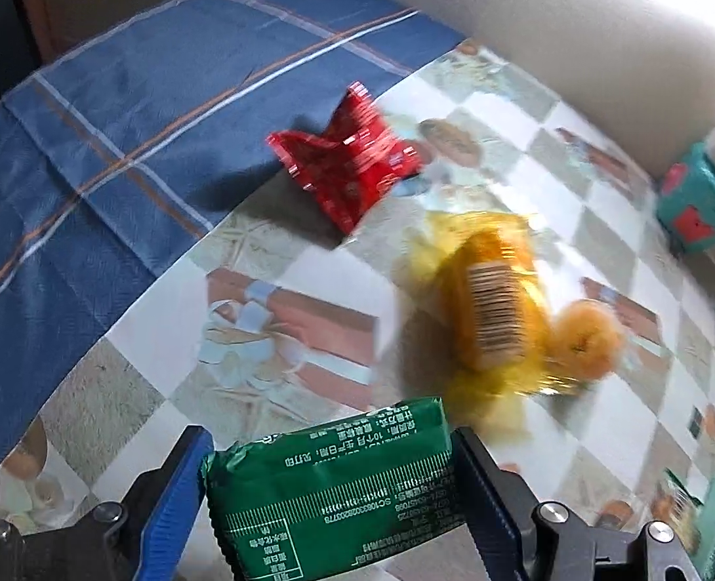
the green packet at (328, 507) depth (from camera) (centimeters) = 9.2
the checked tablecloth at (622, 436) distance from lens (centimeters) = 21.1
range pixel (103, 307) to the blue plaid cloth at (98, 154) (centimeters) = 11.7
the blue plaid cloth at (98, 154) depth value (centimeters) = 21.9
